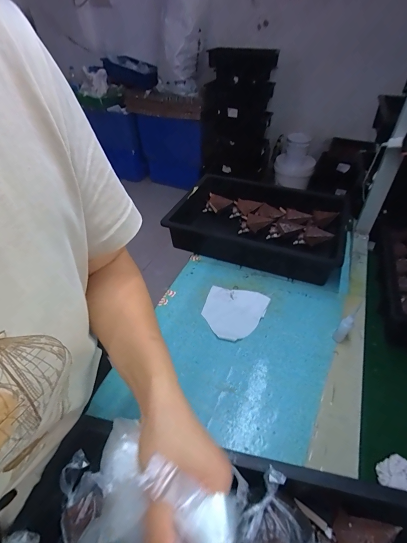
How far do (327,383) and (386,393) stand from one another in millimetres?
129

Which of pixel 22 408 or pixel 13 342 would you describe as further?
pixel 22 408

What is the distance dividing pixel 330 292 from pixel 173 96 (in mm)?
2221

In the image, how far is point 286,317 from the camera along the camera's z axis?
0.643m

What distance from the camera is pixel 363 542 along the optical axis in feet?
1.067

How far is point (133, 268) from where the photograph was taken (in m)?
0.373

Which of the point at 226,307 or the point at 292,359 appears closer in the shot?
the point at 292,359

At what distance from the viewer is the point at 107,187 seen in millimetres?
277

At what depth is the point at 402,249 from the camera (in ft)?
2.706

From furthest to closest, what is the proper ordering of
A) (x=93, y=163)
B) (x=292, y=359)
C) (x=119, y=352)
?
(x=292, y=359)
(x=119, y=352)
(x=93, y=163)

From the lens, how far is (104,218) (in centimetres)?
27.9

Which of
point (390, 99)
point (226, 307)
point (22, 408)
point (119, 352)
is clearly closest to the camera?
point (22, 408)

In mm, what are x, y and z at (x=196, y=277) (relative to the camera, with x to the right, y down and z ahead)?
(-17, 15, 751)

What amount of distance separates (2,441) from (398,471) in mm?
491

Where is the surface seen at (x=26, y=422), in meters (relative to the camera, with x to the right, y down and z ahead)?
(-0.139, 0.118, 0.227)

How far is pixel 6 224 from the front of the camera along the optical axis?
177mm

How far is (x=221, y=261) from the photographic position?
778 mm

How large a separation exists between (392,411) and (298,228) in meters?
0.477

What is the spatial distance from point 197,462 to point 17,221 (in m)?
0.219

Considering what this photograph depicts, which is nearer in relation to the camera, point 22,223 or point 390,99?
point 22,223

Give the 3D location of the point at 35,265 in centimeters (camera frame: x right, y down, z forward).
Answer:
(-11.4, -0.4, 20.0)

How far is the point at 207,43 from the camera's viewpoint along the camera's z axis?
2.034 metres

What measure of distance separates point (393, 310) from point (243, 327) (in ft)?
0.987
